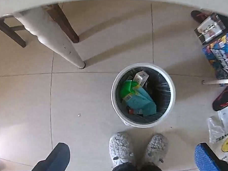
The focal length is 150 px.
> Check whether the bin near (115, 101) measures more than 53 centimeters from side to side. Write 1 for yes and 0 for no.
0
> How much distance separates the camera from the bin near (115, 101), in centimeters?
About 58.2 centimeters
